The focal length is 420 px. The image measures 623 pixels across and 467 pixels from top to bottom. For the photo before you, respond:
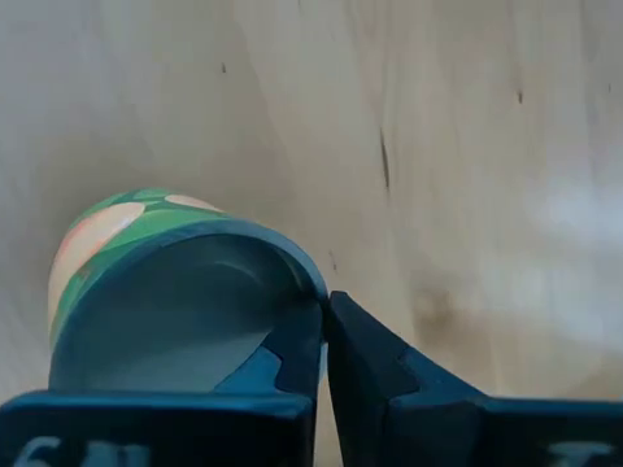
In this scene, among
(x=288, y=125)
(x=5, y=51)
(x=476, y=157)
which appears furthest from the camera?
(x=476, y=157)

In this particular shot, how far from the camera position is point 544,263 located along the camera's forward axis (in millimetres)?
253

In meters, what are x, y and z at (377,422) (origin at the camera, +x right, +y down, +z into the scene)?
(0.010, 0.029, 0.064)

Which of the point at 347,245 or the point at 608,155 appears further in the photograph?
the point at 608,155

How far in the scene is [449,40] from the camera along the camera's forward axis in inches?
8.05

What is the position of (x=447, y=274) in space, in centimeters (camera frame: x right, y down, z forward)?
(7.0, 2.1, 22.2)

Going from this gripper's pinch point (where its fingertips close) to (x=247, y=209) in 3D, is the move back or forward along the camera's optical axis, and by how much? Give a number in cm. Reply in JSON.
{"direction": "forward", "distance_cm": 6.2}

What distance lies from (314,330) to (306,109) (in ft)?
0.393

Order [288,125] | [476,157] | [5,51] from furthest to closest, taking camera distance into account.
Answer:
1. [476,157]
2. [288,125]
3. [5,51]

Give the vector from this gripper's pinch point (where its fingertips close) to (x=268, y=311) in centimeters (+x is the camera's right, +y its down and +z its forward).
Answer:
(-1.4, 0.1, 0.2)

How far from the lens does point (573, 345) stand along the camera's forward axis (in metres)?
0.275

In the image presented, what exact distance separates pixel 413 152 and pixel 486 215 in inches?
2.29

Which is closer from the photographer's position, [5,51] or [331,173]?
[5,51]

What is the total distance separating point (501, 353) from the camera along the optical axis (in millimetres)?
247

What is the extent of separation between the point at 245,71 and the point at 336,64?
0.134 feet

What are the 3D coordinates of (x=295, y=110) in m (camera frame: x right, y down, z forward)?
(-0.007, -0.051, 0.176)

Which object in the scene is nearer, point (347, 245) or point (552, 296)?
point (347, 245)

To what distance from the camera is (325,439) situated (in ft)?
0.662

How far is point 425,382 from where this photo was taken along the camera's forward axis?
6.3cm

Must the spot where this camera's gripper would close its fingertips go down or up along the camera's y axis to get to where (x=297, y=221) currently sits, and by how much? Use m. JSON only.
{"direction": "up", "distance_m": 0.026}

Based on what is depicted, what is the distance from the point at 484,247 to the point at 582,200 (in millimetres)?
78

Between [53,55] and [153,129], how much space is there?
4.0 cm

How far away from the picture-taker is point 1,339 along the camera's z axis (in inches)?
5.48

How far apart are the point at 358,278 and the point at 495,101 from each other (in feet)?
0.379

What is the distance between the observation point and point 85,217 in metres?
0.137

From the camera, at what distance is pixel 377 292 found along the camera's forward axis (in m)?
0.205

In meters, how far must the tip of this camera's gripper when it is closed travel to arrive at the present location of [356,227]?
0.090
